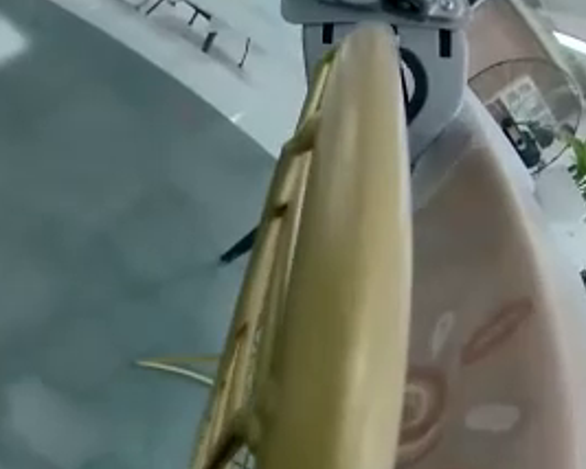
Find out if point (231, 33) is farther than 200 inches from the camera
No
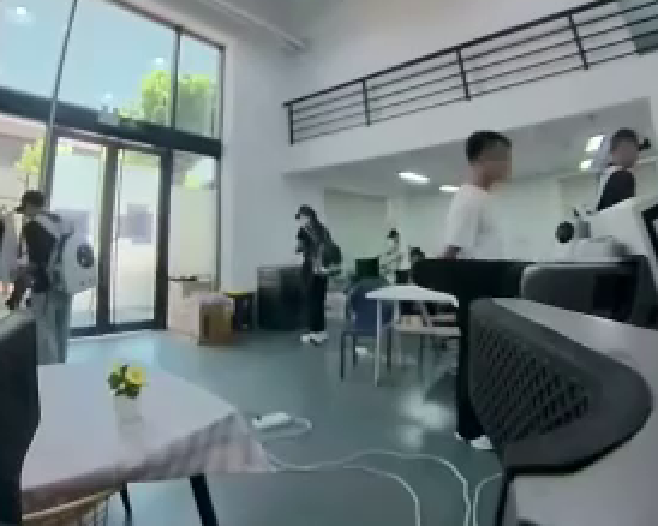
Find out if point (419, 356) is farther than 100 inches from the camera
Yes
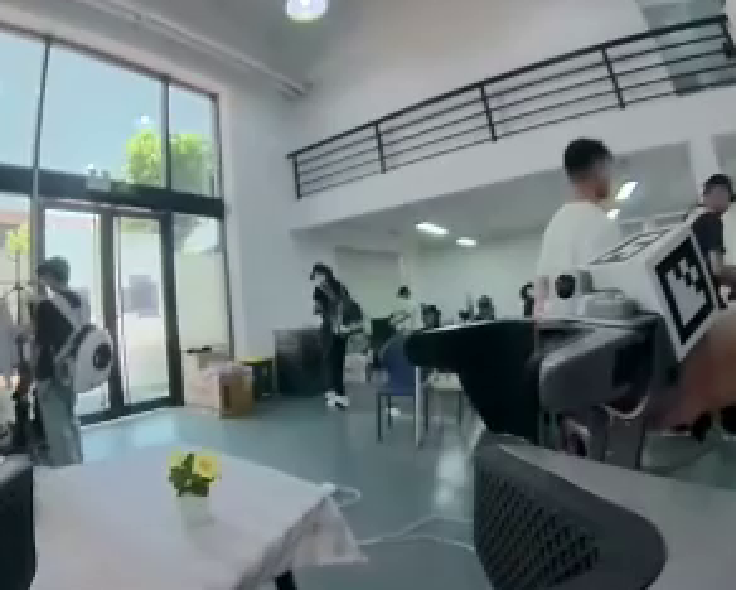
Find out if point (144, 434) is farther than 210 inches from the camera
No
